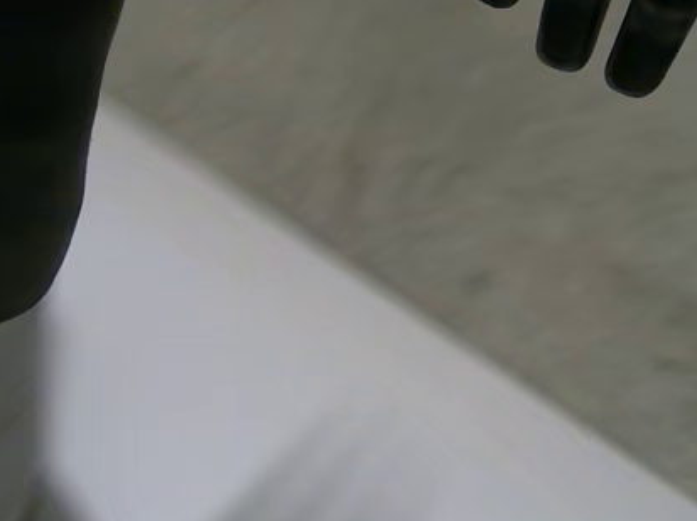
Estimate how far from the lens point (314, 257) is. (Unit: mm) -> 725 mm
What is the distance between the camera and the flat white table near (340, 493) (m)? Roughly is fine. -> 0.46 m
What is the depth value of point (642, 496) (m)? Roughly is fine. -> 0.63 m
